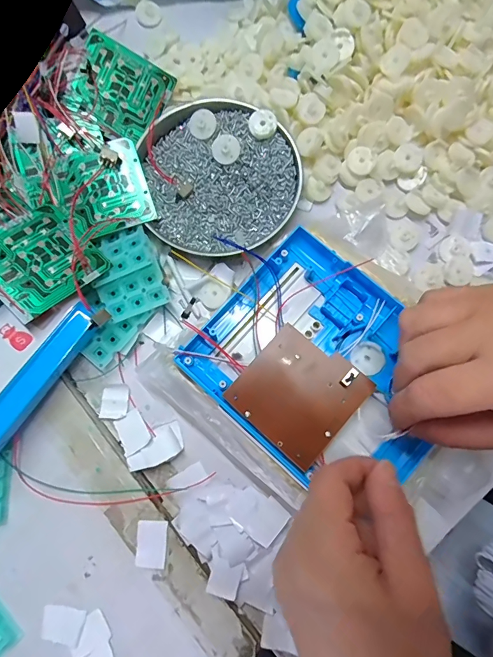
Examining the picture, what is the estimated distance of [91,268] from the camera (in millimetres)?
289

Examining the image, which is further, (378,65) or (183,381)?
(378,65)

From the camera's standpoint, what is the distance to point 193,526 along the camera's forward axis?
10.78 inches

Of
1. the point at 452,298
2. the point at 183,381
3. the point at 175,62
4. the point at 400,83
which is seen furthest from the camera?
the point at 175,62

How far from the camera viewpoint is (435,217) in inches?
12.85

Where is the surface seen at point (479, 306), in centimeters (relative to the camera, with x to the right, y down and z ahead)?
(11.8, -1.1, 19.8)

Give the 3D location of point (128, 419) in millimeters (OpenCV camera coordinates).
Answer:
(-89, 69, 297)

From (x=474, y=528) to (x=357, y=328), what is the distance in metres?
0.20

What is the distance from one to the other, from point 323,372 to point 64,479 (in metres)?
0.20

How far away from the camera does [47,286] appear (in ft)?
0.90

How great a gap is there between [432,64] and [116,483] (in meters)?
0.41

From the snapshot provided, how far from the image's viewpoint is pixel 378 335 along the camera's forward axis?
0.904 feet

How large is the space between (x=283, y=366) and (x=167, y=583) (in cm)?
16.6

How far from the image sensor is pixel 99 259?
29.4cm

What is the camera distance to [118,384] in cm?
30.4

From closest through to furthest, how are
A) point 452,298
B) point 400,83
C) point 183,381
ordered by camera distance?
1. point 452,298
2. point 183,381
3. point 400,83

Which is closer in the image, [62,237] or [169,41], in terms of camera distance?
[62,237]

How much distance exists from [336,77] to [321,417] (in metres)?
0.27

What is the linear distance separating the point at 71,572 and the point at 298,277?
259 mm

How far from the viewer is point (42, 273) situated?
0.909ft

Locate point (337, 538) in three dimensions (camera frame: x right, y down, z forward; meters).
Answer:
(0.041, 0.094, 0.175)

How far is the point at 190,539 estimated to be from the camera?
27.2 centimetres
